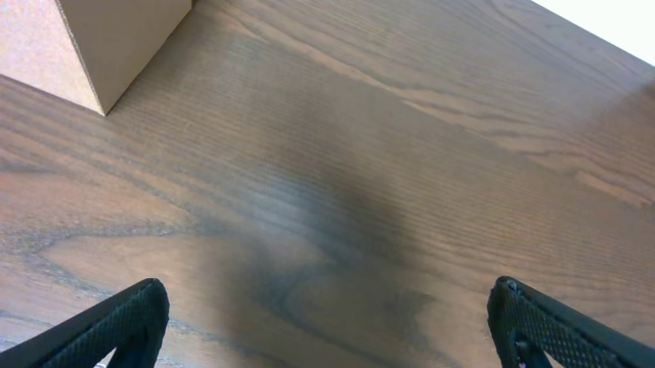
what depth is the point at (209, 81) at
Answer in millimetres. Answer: 270
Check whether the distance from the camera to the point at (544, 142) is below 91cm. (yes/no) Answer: Yes.
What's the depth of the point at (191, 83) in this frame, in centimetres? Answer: 26.4
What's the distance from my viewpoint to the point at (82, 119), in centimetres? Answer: 22.4
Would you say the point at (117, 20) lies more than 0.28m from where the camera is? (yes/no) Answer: No.
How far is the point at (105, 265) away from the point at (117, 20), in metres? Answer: 0.148
